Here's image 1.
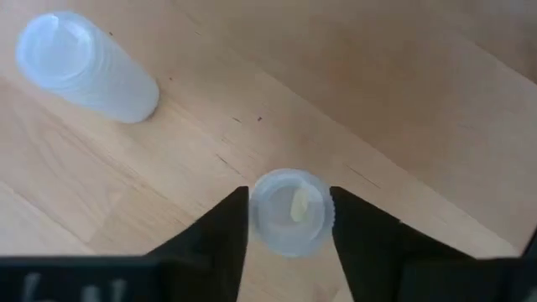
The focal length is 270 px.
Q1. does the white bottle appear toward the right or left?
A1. Left

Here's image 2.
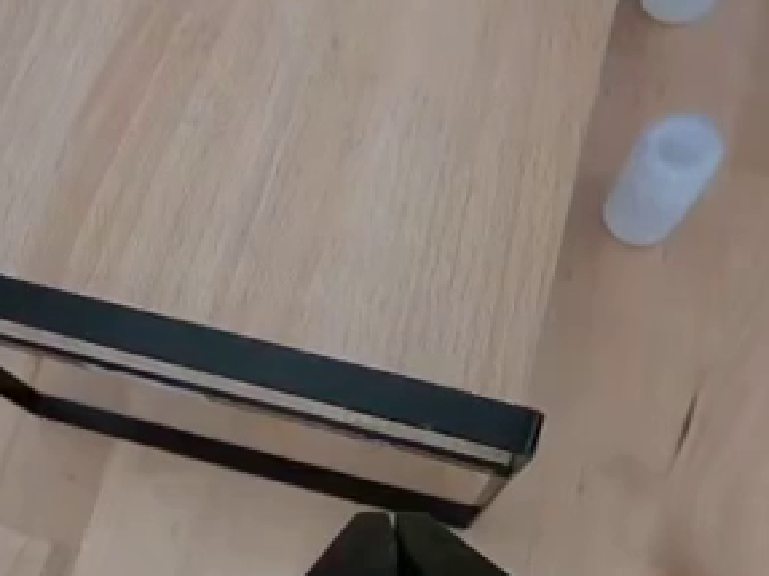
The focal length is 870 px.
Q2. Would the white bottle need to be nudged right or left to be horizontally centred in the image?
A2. Left

